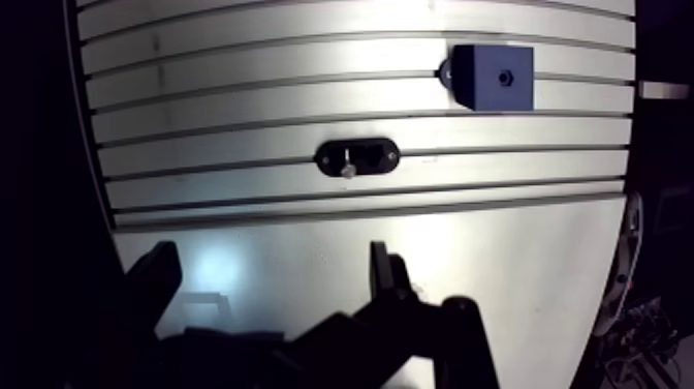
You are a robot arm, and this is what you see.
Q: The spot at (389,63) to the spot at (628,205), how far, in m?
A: 0.450 metres.
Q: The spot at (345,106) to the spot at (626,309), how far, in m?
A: 2.170 metres.
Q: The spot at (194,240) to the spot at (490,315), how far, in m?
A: 0.463 metres.
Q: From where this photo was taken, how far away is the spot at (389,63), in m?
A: 0.454 metres.
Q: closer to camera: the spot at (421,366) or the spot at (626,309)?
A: The spot at (421,366).
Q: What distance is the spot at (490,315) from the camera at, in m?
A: 0.586 metres.
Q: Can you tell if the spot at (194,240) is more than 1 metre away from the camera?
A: Nope.
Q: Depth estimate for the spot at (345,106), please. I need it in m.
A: 0.474 metres.
